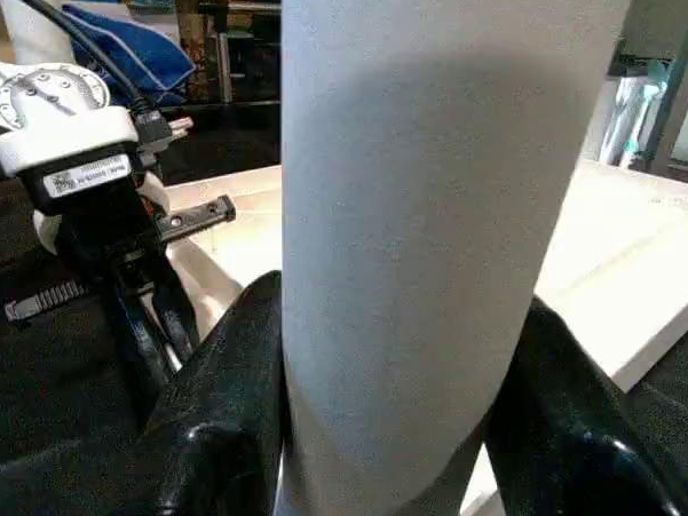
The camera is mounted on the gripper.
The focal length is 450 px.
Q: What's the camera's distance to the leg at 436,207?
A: Around 2.0 in
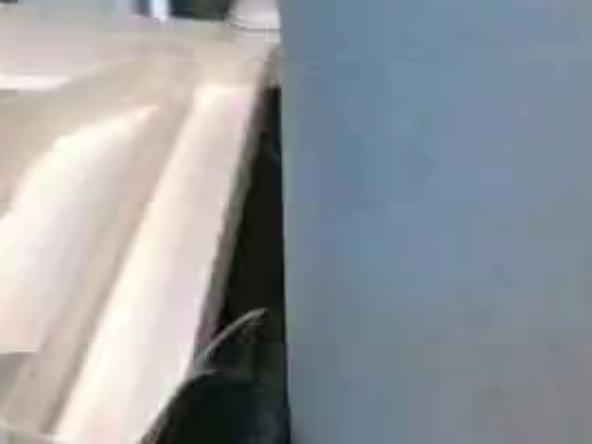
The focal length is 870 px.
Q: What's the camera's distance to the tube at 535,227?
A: Around 2.4 in
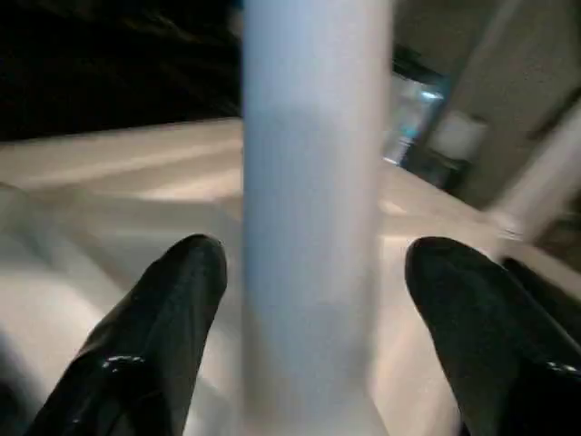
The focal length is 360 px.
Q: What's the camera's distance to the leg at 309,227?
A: Around 2.9 in
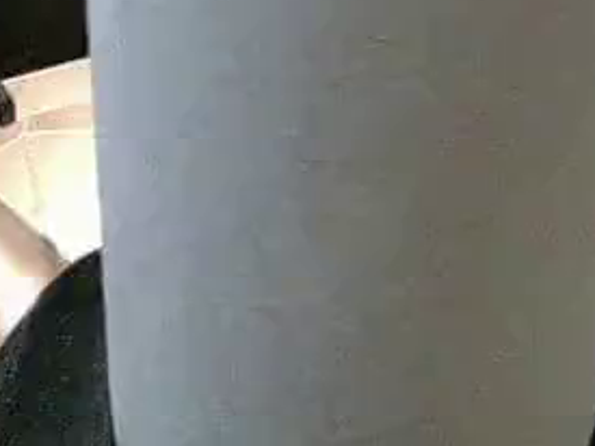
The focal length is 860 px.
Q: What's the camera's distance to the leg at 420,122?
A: Around 1.9 in
